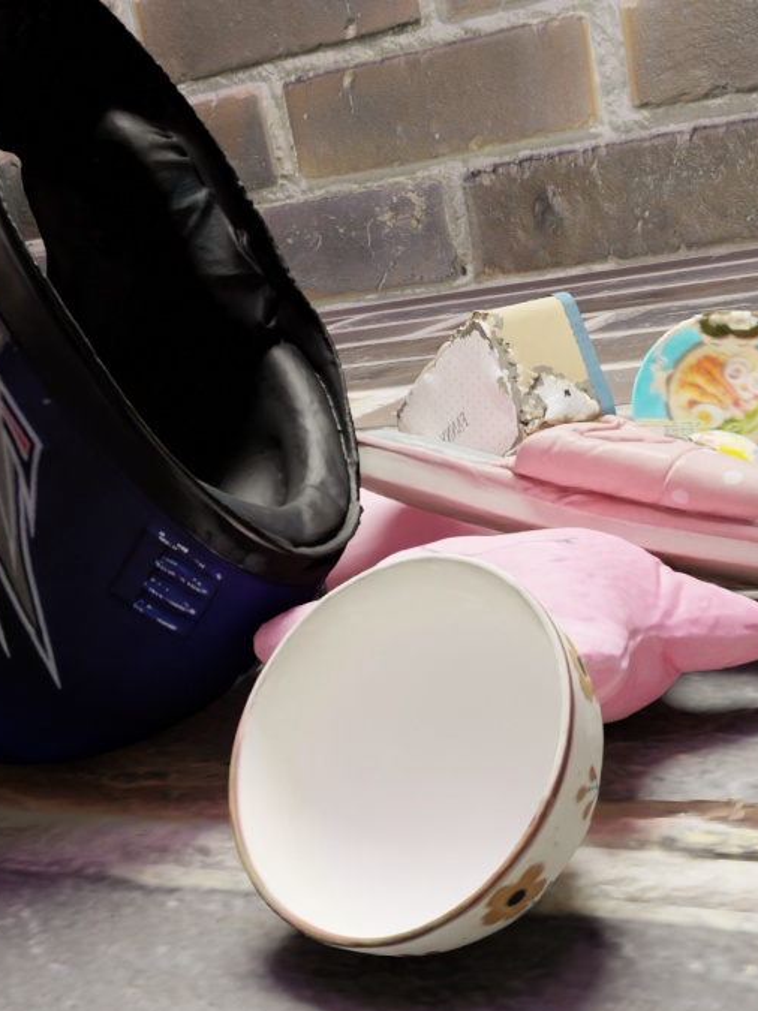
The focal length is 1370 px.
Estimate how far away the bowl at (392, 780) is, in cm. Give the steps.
Endpoints: (414, 554), (414, 955)
Physical size ≈ 11.7 cm
Size in the image = 955 - 554 = 401 px
Distance = focal length * physical size / size in the image = 1370 * 11.7 / 401 = 40.0 cm
